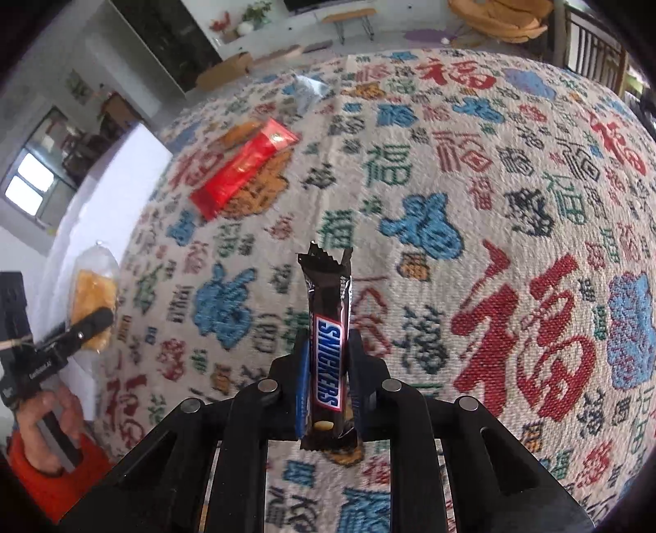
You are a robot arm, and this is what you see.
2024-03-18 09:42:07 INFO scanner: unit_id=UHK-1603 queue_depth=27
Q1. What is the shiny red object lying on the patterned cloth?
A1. It is a red packet, which looks like a wrapped snack bar.

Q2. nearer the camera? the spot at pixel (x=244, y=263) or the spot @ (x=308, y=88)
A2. the spot at pixel (x=244, y=263)

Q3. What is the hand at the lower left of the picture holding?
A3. It is holding a black device that looks like a hand-held gripper or its handle.

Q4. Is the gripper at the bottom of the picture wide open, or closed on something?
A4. Closed on something

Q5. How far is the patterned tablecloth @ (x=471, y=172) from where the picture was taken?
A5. 7.0 in

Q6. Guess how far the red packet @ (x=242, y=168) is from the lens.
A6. 9.9 in

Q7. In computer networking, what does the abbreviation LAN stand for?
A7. Local area network

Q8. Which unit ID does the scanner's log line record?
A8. UHK-1603

